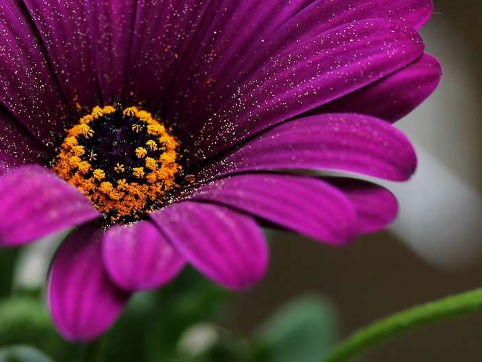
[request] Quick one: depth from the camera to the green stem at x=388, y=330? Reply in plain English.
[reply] Estimated at 11.0 centimetres.
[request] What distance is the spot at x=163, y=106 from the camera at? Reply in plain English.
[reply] The spot at x=163, y=106 sits about 11.7 centimetres away.
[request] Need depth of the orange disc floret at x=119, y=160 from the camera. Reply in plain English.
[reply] The camera is 11.3 centimetres from the orange disc floret at x=119, y=160.
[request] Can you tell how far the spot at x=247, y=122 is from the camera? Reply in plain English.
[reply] It's roughly 10.8 centimetres from the lens.
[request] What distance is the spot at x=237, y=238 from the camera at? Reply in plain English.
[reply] 9.1 centimetres, roughly.
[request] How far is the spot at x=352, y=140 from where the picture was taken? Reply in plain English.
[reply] The camera is 9.7 centimetres from the spot at x=352, y=140.
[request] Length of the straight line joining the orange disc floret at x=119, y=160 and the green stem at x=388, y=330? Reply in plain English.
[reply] The distance is about 3.0 centimetres.
